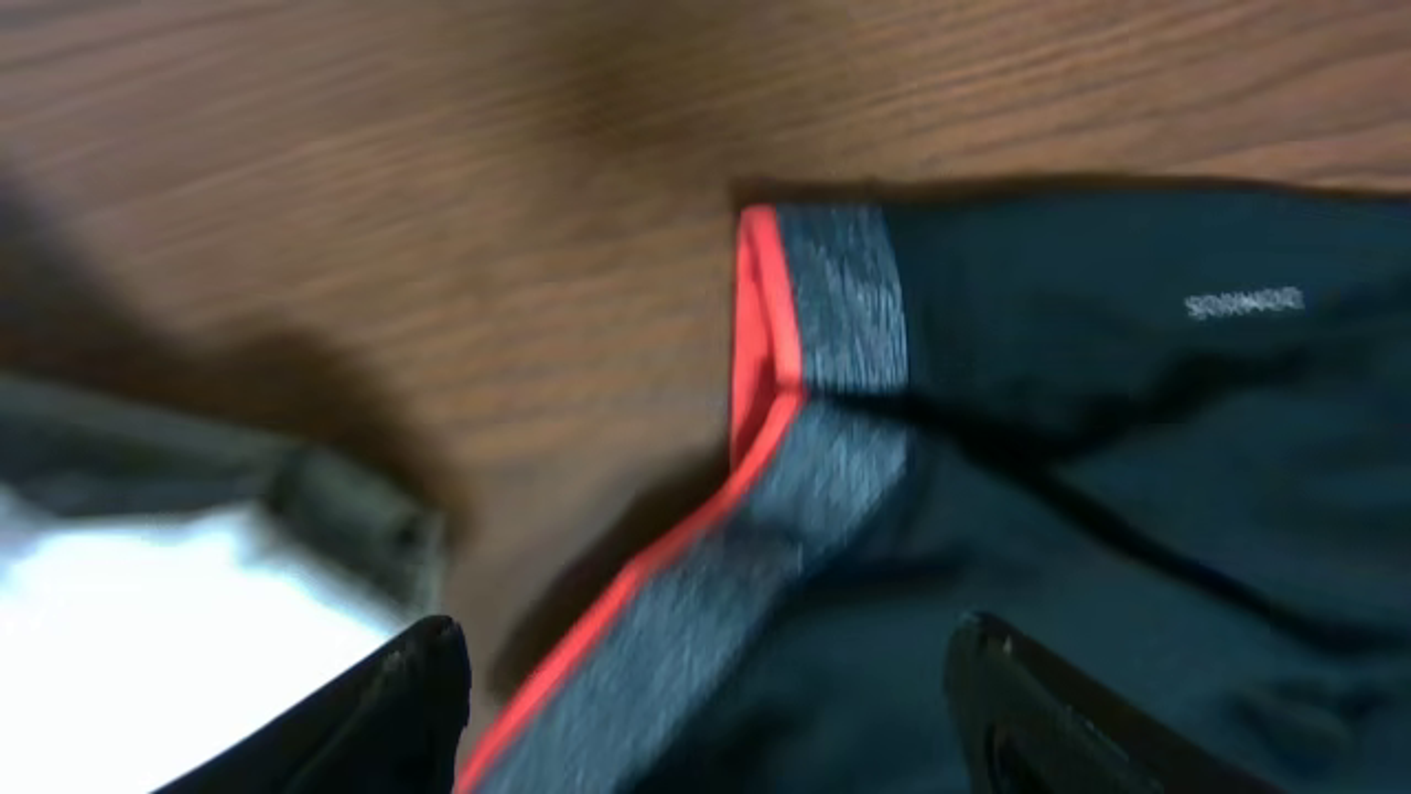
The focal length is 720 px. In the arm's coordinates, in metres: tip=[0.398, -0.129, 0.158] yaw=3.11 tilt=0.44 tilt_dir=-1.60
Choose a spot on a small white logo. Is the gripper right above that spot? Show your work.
Small white logo: pixel (1226, 305)
Going straight down, the gripper lands at: (708, 483)
Error right in the picture: about 0.189 m
Error up in the picture: about 0.068 m
Picture right, in the arm's axes = (cos(yaw), sin(yaw)) = (cos(3.11), sin(3.11)) = (-1.000, 0.032)
Picture up, in the arm's axes = (-sin(yaw), cos(yaw)) = (-0.032, -1.000)
Move = error right * picture right + error up * picture up = 0.189 * (-1.000, 0.032) + 0.068 * (-0.032, -1.000) = (-0.191, -0.062) m
Goal = tip + move = (0.398, -0.129) + (-0.191, -0.062) = (0.207, -0.191) m
Distance to move = sqrt((-0.191)^2 + (-0.062)^2) = 0.201 m
Lined up (within 0.02 m)? 0.201 >= 0.02, so no
